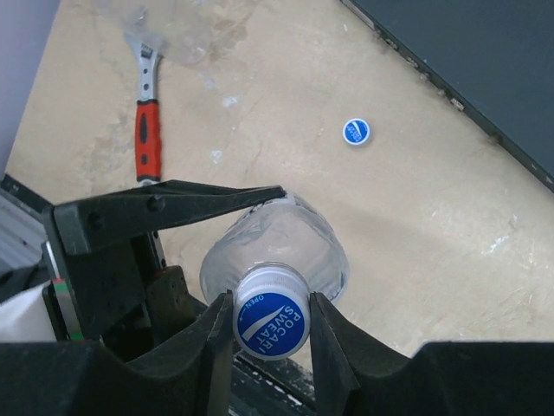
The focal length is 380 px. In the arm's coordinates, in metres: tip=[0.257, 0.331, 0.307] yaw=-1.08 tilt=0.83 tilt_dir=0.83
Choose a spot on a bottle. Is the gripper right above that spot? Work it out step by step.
Bottle: at (273, 282)
Spot straight below the gripper: (272, 305)
Error right in the picture: about 0.005 m
Error up in the picture: about 0.011 m
Picture right, in the arm's axes = (cos(yaw), sin(yaw)) = (cos(-1.08), sin(-1.08)) = (0.471, -0.882)
Picture up, in the arm's axes = (-sin(yaw), cos(yaw)) = (0.882, 0.471)
Move = error right * picture right + error up * picture up = 0.005 * (0.471, -0.882) + 0.011 * (0.882, 0.471) = (0.012, 0.001) m
Target = tip + move = (0.257, 0.331) + (0.012, 0.001) = (0.269, 0.332) m
Distance to move = sqrt(0.012^2 + 0.001^2) = 0.012 m
Lined up (within 0.02 m)? 0.012 < 0.02, so yes
